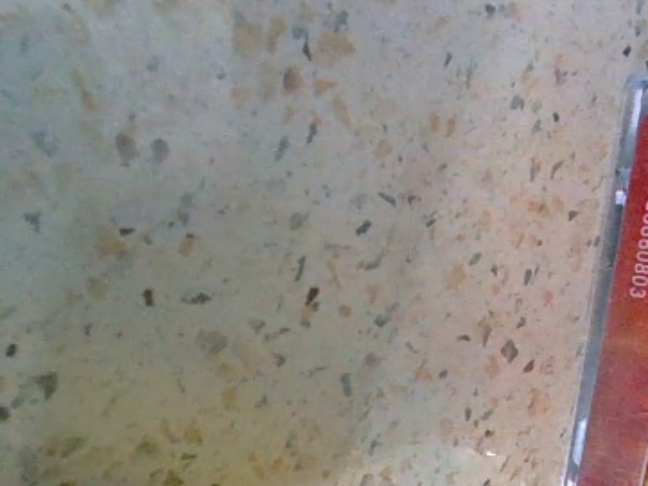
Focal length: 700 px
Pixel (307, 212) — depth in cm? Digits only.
8.0
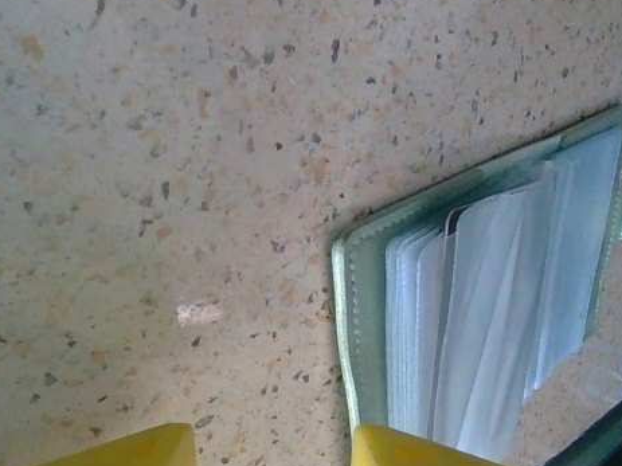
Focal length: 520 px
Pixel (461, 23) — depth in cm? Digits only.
13.4
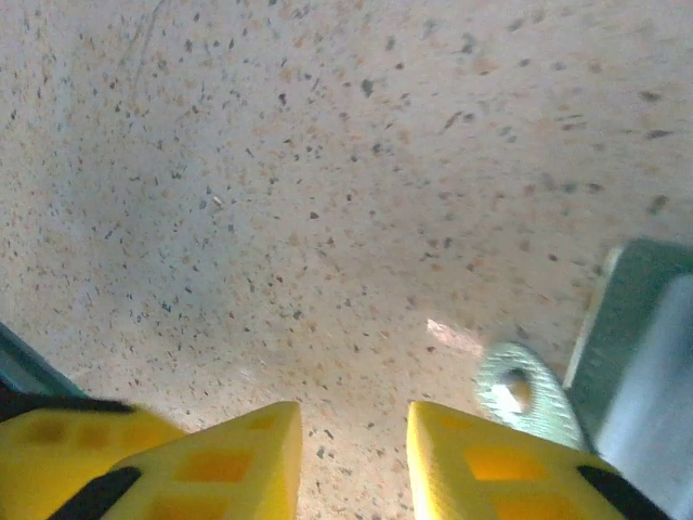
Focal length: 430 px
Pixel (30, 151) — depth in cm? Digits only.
19.8
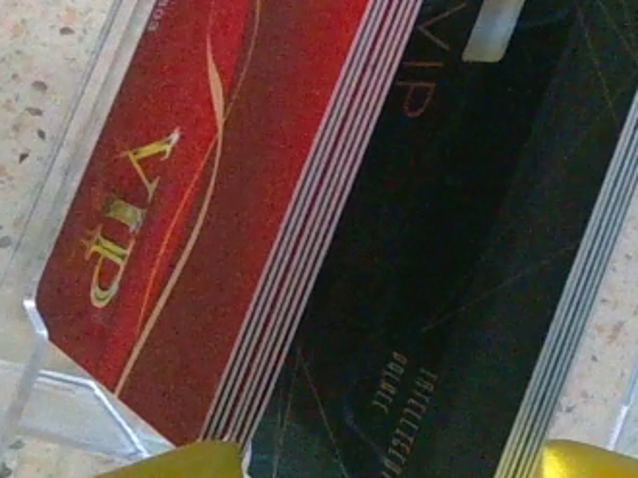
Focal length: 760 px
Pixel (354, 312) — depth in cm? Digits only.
10.6
